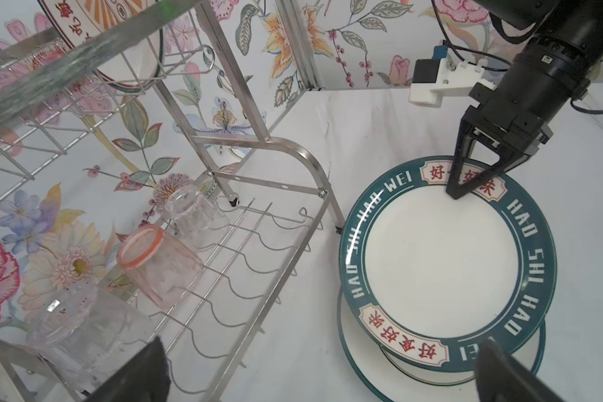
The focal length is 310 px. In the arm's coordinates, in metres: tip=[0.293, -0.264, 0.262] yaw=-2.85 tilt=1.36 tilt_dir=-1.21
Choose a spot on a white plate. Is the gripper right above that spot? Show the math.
White plate: pixel (436, 397)
Going straight down, the gripper lands: below the image
Error right in the image ≈ 0.034 m
Error up in the image ≈ 0.063 m
Image right, in the arm's axes = (cos(yaw), sin(yaw)) = (cos(-2.85), sin(-2.85)) = (-0.958, -0.287)
Image up, in the arm's axes = (-sin(yaw), cos(yaw)) = (0.287, -0.958)
Move = error right * image right + error up * image up = 0.034 * (-0.958, -0.287) + 0.063 * (0.287, -0.958) = (-0.014, -0.070) m
Target = tip + move = (0.293, -0.264) + (-0.014, -0.070) = (0.279, -0.334) m
Distance to move = sqrt((-0.014)^2 + (-0.070)^2) = 0.071 m
Lined up (within 0.02 m)? 0.071 >= 0.02, so no
